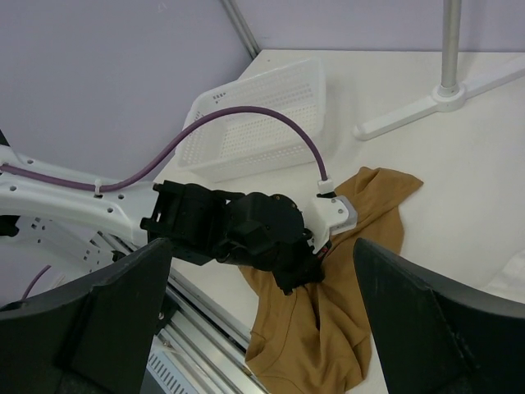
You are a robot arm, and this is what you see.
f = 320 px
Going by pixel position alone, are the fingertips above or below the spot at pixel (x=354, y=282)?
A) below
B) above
B
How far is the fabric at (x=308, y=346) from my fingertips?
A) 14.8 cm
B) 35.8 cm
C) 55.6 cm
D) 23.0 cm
B
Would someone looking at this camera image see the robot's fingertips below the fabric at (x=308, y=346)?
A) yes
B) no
B
